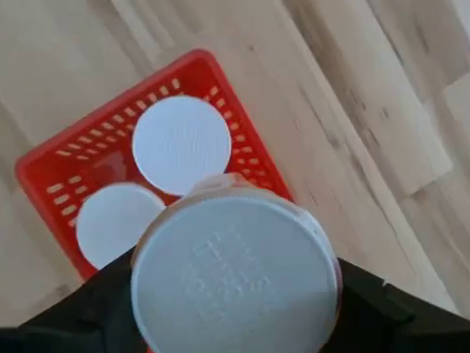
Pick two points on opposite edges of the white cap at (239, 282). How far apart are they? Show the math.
Physical size ≈ 4.6 cm
Edges: (131, 282), (342, 282)
Size in the image = 342 - 131 = 211 px
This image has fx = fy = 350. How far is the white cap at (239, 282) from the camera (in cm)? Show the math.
Distance from the camera = focal length · physical size / size in the image = 350 · 4.6 / 211 = 7.6 cm
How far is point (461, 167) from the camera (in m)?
0.228
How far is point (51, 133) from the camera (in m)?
0.223
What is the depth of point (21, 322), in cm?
24.3
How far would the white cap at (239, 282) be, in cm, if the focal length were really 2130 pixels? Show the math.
Distance from the camera = focal length · physical size / size in the image = 2130 · 4.6 / 211 = 46.4 cm
